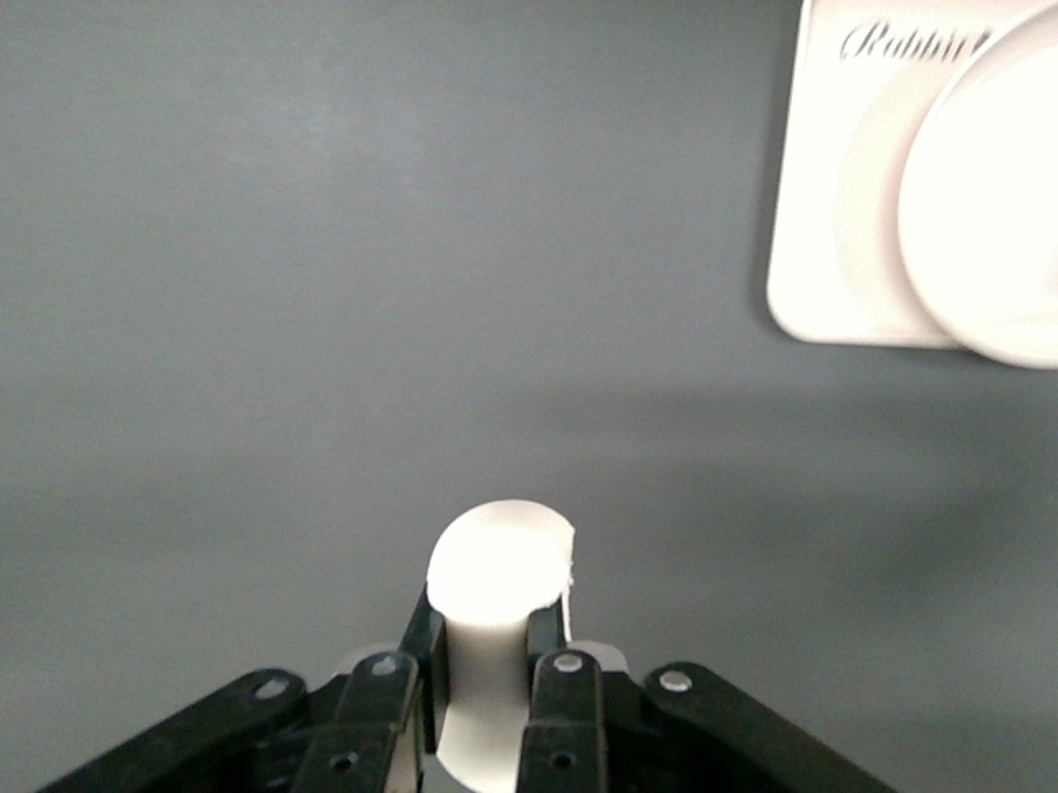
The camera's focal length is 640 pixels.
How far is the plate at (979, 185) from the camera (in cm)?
37.4
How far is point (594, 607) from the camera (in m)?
0.453
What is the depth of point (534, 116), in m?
0.375
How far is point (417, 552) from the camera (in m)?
0.439
